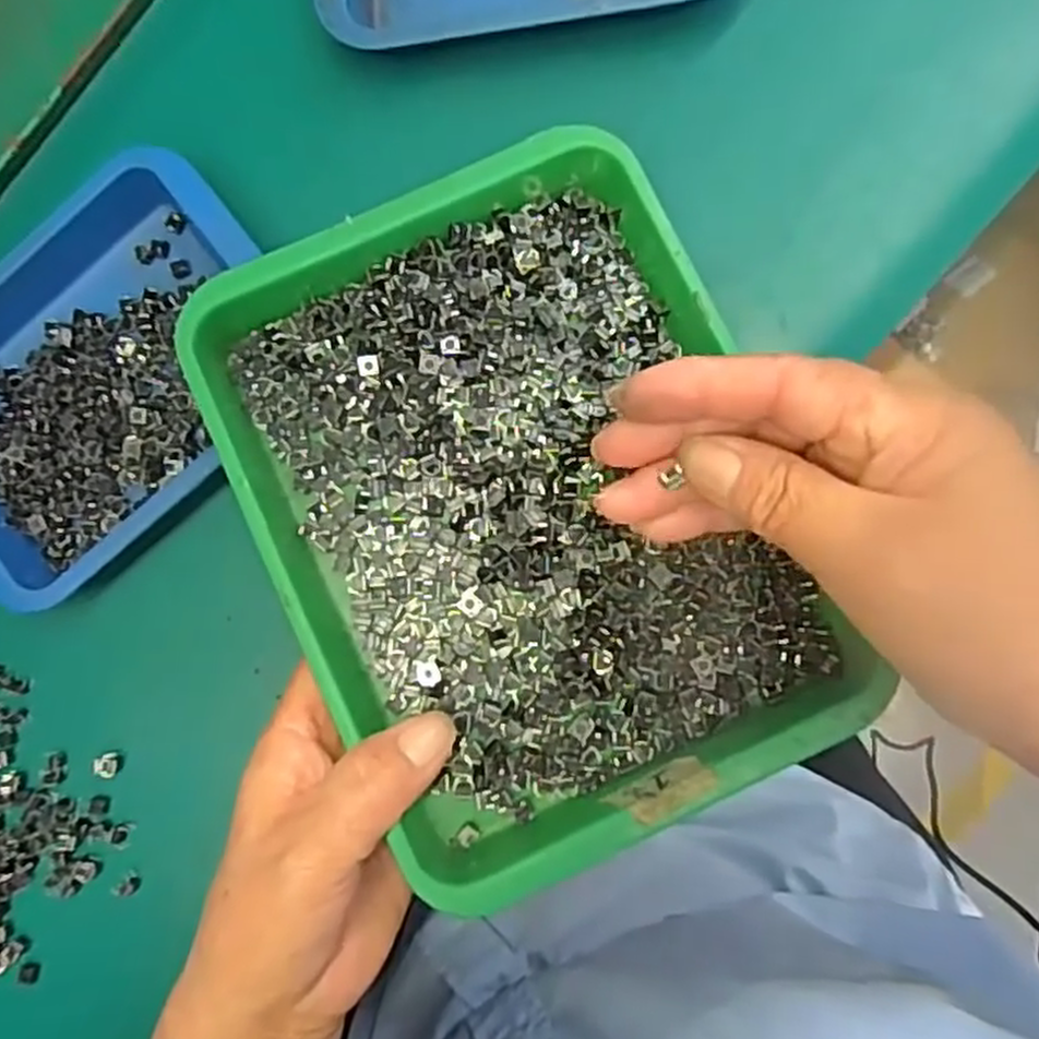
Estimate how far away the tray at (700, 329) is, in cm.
27.3
